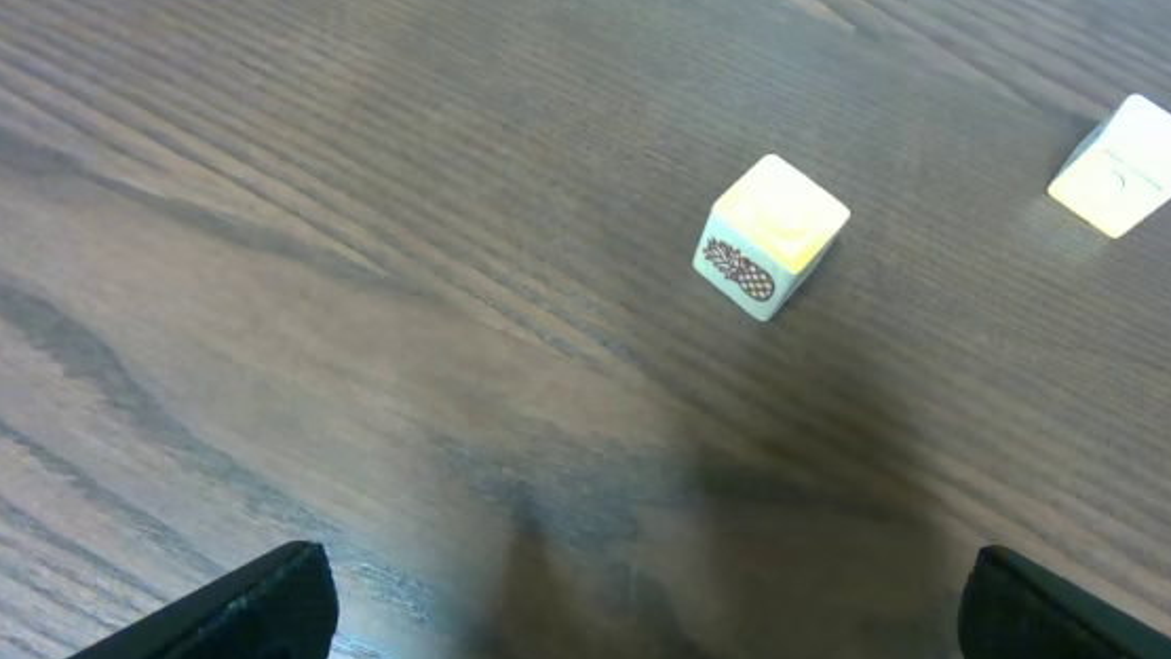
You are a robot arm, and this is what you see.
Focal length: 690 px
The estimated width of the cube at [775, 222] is 3.1 cm.
